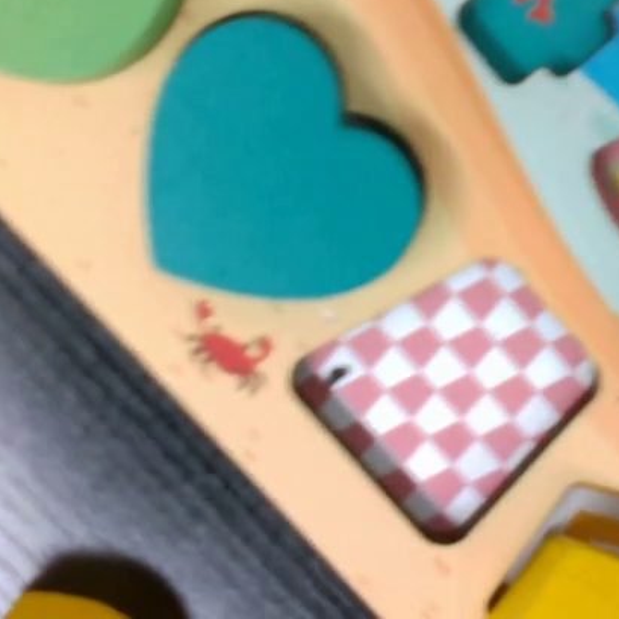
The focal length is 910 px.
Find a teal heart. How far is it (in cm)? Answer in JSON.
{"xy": [283, 199], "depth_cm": 11.4}
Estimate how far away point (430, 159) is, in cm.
11.7
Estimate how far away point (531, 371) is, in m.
0.126
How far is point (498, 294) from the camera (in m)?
0.124
